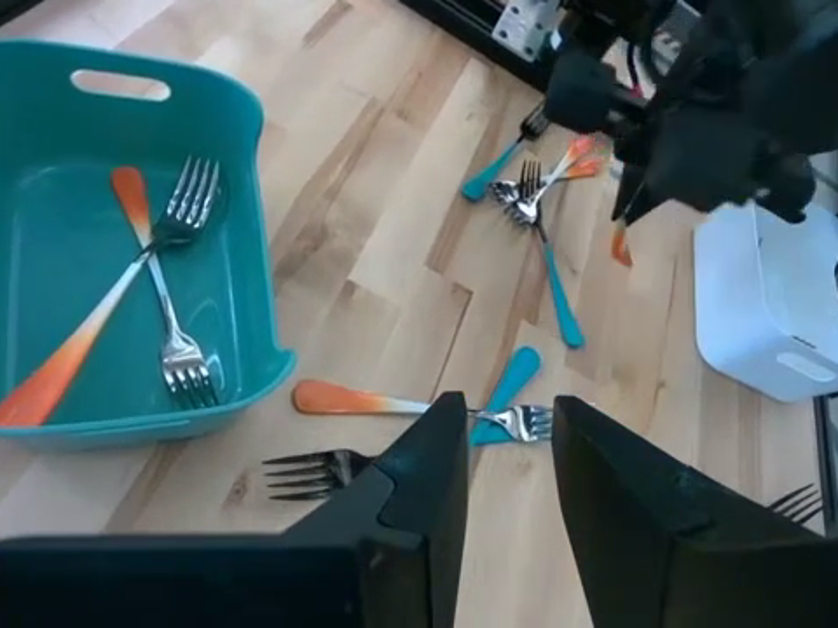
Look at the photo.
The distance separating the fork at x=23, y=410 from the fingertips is 232 millimetres.
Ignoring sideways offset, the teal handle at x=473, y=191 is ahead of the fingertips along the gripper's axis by 388 millimetres.
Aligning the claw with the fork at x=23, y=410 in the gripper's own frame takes 194 millimetres left and 61 millimetres down.
